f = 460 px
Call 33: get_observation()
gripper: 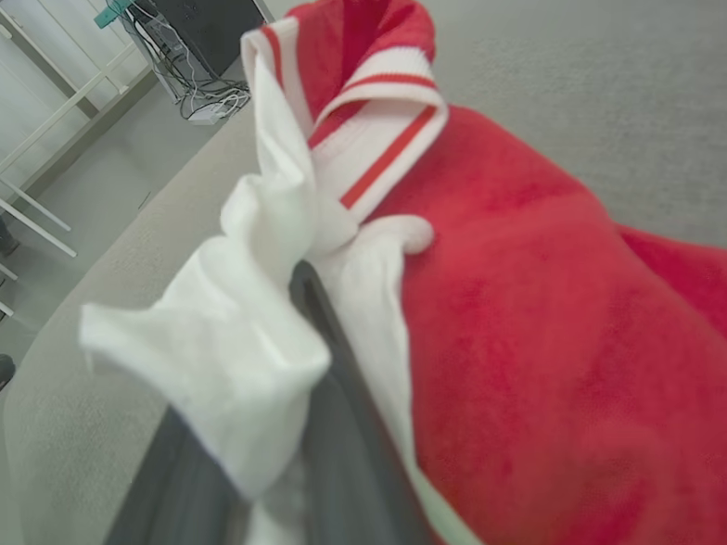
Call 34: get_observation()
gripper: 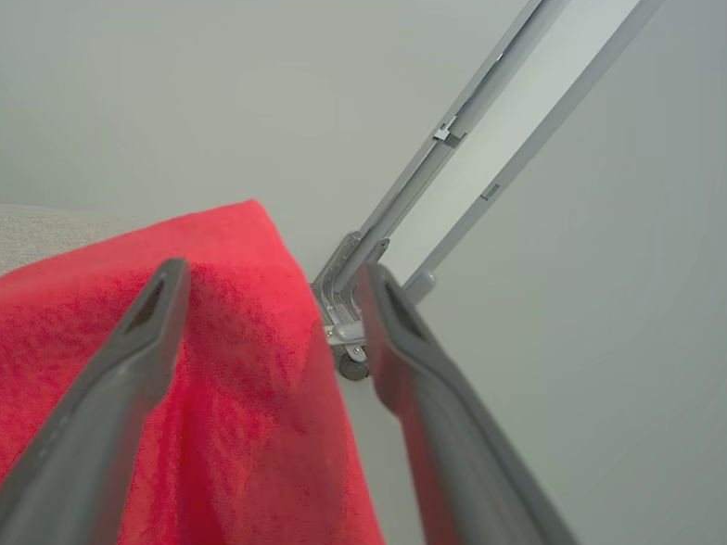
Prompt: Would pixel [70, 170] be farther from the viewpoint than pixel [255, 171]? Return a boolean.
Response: False

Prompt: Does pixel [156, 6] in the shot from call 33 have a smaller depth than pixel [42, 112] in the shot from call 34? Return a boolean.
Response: False

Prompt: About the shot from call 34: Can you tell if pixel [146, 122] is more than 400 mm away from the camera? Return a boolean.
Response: True

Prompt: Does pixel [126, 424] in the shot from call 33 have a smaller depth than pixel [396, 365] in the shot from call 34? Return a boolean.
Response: False

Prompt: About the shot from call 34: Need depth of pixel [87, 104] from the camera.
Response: 491 mm.

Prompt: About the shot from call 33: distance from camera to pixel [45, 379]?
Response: 300 mm.

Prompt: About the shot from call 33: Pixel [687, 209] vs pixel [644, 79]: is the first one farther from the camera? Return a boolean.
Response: False

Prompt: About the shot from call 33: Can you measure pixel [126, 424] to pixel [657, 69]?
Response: 319 mm.

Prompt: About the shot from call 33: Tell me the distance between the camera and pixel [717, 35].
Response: 240 mm.

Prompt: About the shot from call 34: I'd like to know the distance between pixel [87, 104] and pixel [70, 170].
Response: 93 mm.

